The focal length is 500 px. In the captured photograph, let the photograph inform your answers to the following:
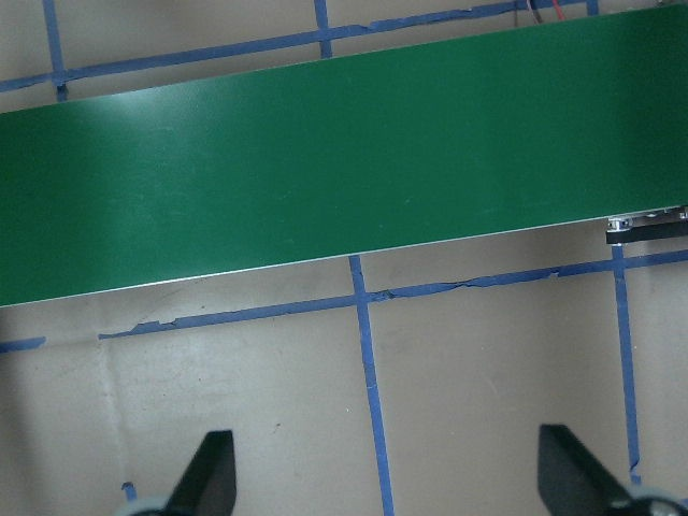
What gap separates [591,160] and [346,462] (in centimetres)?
34.5

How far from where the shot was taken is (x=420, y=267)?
46.2 cm

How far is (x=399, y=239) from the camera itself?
0.386 meters

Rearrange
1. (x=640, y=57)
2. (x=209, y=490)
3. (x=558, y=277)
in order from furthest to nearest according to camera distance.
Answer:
1. (x=558, y=277)
2. (x=640, y=57)
3. (x=209, y=490)

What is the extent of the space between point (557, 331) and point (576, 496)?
373mm

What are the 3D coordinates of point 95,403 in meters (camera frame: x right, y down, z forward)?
(-0.241, 0.140, 0.480)

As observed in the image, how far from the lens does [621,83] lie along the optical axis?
376 mm

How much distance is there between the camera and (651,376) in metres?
0.469

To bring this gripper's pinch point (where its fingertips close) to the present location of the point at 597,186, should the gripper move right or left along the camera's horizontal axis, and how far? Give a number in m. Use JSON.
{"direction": "right", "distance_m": 0.180}

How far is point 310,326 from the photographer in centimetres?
46.9

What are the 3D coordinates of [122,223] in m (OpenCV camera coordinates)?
(-0.175, -0.027, 0.391)

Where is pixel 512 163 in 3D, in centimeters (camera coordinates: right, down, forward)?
(12.7, -7.2, 38.2)

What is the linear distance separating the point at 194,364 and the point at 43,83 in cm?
29.2

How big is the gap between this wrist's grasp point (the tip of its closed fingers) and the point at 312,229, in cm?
24.4

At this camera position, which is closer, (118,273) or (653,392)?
(118,273)

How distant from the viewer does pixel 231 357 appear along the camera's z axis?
0.473m

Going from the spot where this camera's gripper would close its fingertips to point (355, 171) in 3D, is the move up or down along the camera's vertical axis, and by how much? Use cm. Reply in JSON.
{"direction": "up", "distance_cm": 12.4}

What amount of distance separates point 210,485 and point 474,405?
395 millimetres

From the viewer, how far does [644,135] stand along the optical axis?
0.378 metres

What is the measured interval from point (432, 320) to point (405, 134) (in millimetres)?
178

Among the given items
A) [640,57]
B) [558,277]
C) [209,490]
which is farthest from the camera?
[558,277]

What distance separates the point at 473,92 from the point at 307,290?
222 millimetres

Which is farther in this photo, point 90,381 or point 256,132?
point 90,381

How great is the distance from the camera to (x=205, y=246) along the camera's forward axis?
0.391 m

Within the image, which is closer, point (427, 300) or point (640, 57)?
point (640, 57)

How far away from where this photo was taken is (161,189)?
1.276ft

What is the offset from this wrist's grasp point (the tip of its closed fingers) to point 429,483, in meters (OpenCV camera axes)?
(0.069, 0.160, 0.322)
